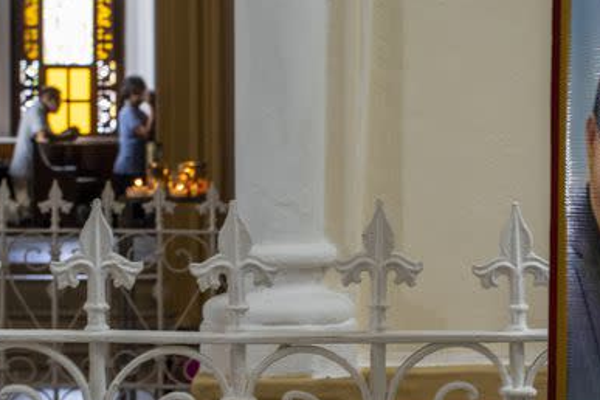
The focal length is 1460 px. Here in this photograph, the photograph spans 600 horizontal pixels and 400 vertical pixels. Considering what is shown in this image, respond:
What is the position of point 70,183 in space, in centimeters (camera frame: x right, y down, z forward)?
(-233, -16, 1505)

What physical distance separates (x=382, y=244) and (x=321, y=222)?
718 millimetres

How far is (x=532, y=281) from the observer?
12.1 ft

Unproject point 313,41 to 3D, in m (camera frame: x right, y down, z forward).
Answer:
(0.03, -0.37, 3.39)

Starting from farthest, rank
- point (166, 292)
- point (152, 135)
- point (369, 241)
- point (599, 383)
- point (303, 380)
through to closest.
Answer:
point (152, 135), point (166, 292), point (303, 380), point (369, 241), point (599, 383)

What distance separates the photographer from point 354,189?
12.0 feet

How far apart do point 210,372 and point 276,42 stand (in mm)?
764

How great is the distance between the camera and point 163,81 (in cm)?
1207

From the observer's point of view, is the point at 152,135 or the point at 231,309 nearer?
the point at 231,309

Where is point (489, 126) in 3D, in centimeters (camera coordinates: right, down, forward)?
(48, -19, 367)

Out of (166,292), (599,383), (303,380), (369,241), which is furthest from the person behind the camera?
(166,292)

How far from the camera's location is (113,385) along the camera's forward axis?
2791 millimetres

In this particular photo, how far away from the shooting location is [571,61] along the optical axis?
187 centimetres

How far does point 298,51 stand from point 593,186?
159 cm

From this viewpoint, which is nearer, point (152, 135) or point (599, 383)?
point (599, 383)

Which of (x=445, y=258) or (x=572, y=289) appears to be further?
(x=445, y=258)

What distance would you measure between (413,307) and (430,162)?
0.37m

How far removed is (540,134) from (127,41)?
56.9 ft

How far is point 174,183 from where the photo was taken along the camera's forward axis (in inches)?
385

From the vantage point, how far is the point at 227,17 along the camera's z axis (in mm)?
11803

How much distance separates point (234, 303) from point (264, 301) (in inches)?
22.8

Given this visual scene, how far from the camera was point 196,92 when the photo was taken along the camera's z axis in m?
11.9

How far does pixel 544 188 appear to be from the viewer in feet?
12.0
